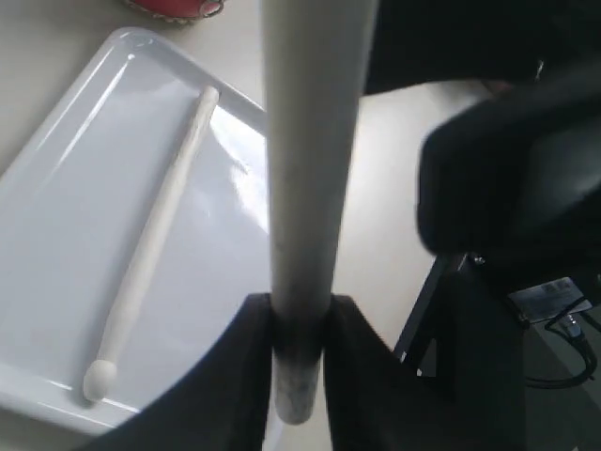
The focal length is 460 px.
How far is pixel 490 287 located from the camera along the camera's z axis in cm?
47.4

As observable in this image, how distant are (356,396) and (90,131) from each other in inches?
10.61

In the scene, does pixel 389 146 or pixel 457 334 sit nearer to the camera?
pixel 457 334

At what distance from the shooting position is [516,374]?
1.430ft

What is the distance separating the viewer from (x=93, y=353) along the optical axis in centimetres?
23.7

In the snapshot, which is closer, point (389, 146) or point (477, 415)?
point (477, 415)

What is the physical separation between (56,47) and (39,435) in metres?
0.23

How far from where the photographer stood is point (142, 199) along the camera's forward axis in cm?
29.1

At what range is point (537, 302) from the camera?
0.46 meters

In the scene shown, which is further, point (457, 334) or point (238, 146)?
point (457, 334)

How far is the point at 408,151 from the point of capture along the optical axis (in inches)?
20.05

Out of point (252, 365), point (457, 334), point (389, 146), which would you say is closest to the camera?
point (252, 365)

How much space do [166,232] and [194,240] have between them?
1.9 centimetres

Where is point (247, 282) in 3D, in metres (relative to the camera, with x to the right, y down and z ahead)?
(-0.034, 0.052, 0.310)

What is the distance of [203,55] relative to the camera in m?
0.38

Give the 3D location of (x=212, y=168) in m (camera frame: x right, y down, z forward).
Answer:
(-0.063, -0.026, 0.336)

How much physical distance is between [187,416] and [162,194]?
25.0cm

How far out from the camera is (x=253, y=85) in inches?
15.93

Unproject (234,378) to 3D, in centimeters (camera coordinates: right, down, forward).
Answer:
(-1.1, 2.9, 7.7)

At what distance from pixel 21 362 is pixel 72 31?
217 mm

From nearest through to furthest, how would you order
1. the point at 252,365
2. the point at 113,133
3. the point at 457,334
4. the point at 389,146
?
the point at 252,365 → the point at 113,133 → the point at 457,334 → the point at 389,146

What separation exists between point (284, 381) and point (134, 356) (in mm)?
158

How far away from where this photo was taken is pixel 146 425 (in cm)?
6.3
